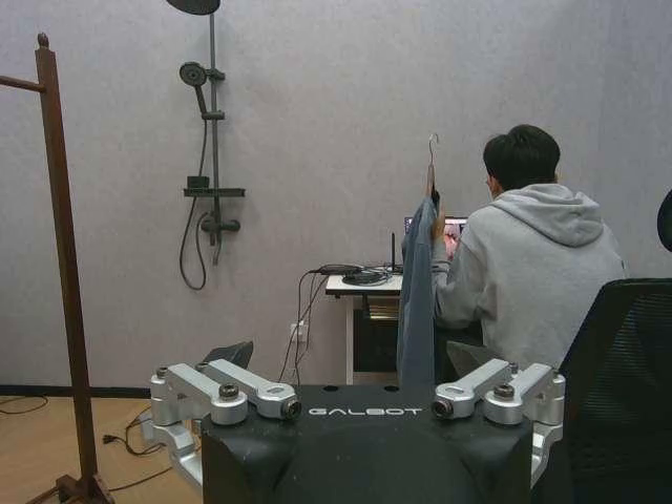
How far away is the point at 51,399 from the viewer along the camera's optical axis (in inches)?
88.97

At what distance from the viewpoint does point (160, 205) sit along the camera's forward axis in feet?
6.93

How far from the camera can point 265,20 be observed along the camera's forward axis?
196.2 cm

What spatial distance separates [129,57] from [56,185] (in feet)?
3.67

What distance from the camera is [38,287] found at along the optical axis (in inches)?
87.16

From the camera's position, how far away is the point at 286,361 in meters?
2.19

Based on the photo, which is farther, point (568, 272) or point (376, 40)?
point (376, 40)

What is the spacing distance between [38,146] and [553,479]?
255.4 centimetres

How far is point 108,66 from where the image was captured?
2032 mm

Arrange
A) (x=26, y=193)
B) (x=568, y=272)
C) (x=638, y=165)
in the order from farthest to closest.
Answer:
1. (x=26, y=193)
2. (x=638, y=165)
3. (x=568, y=272)

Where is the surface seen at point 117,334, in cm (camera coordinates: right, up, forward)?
(-116.7, -42.7, 222.3)

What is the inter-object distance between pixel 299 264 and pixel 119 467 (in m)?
1.18

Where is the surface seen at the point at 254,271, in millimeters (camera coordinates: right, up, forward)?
(-401, -81, 2132)

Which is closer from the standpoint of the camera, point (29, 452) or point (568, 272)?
point (568, 272)

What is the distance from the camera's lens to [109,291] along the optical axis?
2192 mm

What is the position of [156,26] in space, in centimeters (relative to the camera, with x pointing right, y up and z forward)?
(-85.6, 111.9, 199.4)

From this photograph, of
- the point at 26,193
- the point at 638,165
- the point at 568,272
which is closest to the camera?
the point at 568,272

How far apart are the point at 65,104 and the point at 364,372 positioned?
2.00 meters

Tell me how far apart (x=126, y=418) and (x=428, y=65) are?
228.6cm

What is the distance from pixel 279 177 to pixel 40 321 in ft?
5.07

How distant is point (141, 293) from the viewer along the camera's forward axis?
2.18 m

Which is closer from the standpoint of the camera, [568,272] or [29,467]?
[568,272]

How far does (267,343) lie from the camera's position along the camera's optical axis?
218.3 centimetres
